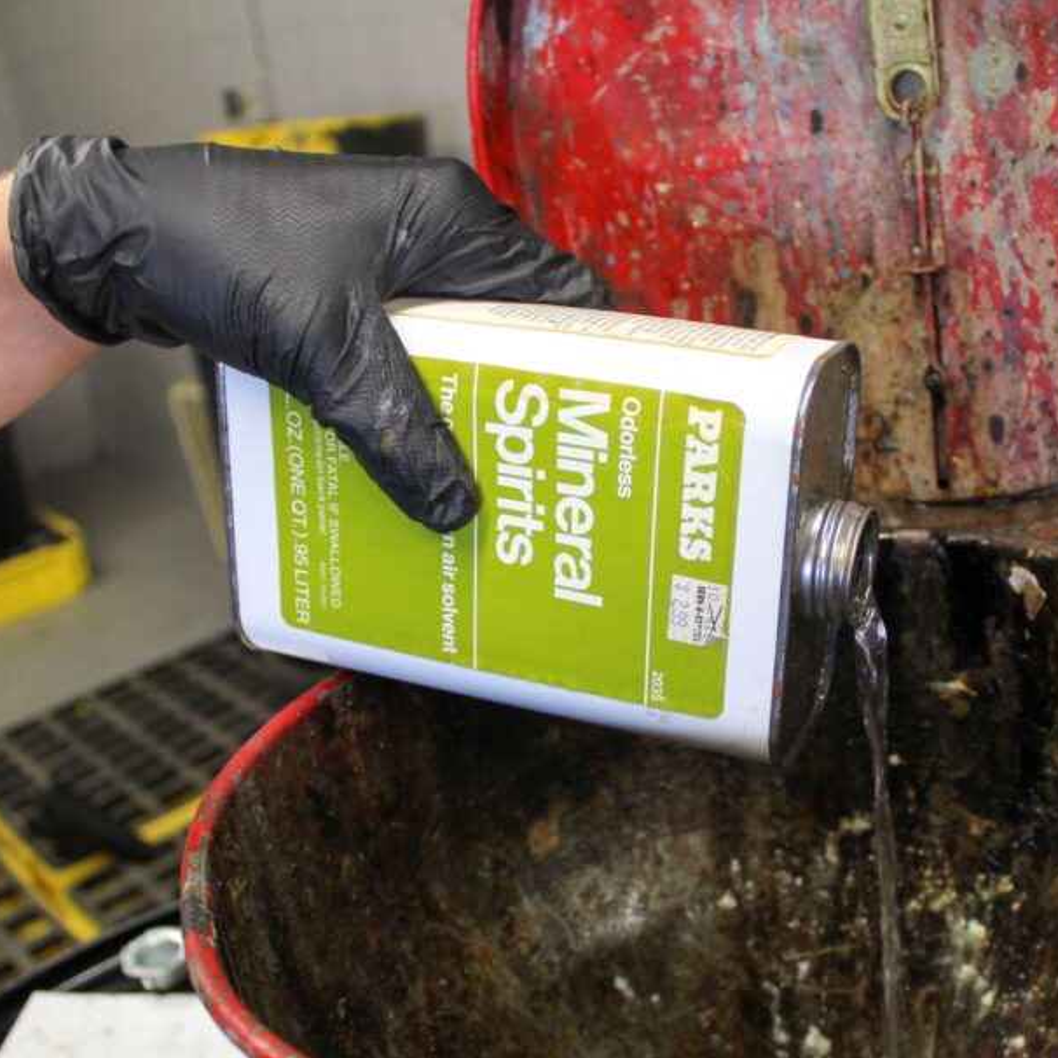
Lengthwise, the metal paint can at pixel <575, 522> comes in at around 18 cm.
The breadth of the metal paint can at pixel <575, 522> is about 11 cm.
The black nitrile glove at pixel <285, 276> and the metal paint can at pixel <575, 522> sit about 11 cm from each other.
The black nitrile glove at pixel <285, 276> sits 57 cm from the camera.
